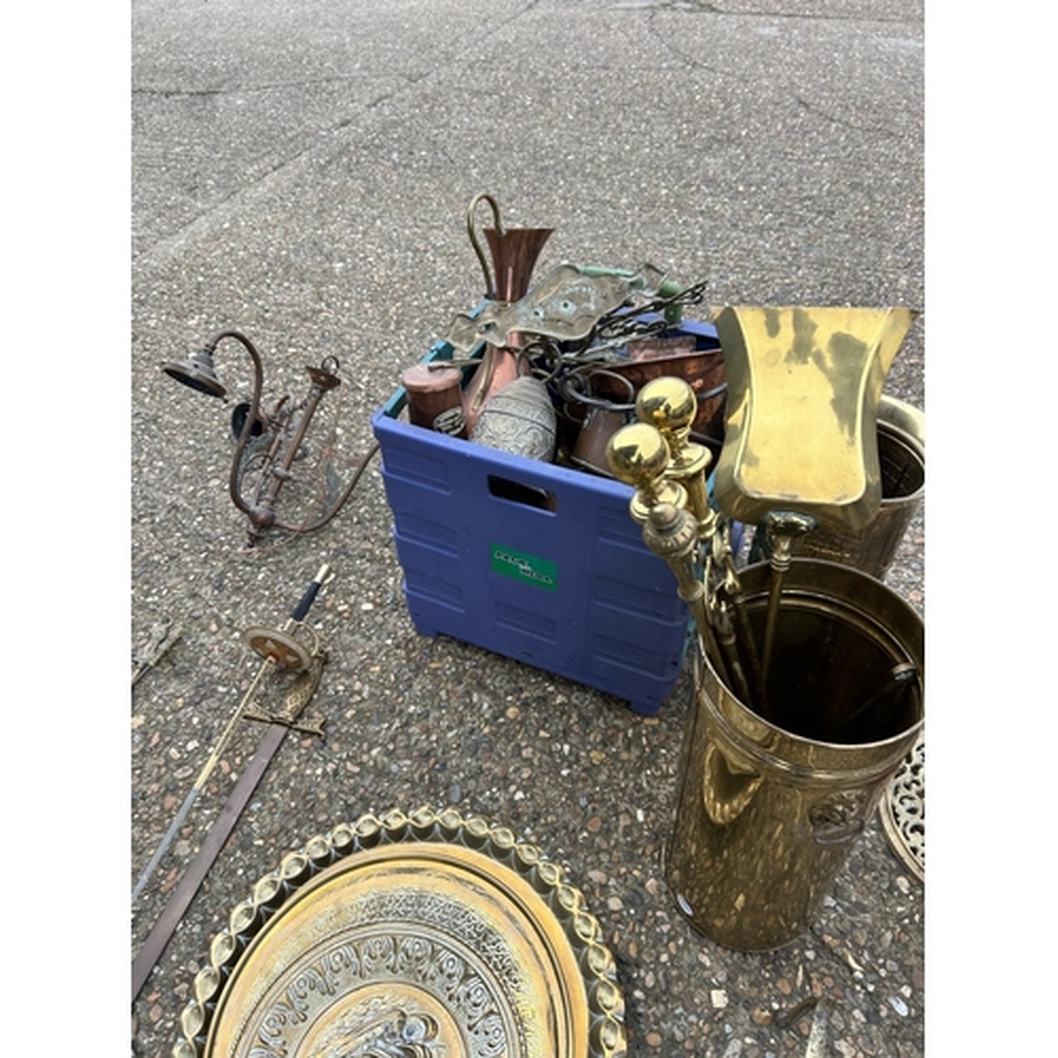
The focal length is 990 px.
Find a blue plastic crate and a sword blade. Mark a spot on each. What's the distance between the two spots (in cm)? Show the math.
Blue plastic crate: at (530, 559), depth ≈ 127.6 cm
Sword blade: at (204, 860), depth ≈ 128.9 cm
Difference in the image plane ≈ 57.6 cm
Depth difference = 128.9 - 127.6 = 1.3 cm
Distance = √(difference in the image plane² + depth difference²) = √(57.6² + 1.3²) = 57.6 cm
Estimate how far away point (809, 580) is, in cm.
107.8
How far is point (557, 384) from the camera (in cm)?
125.5
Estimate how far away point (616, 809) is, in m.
1.339
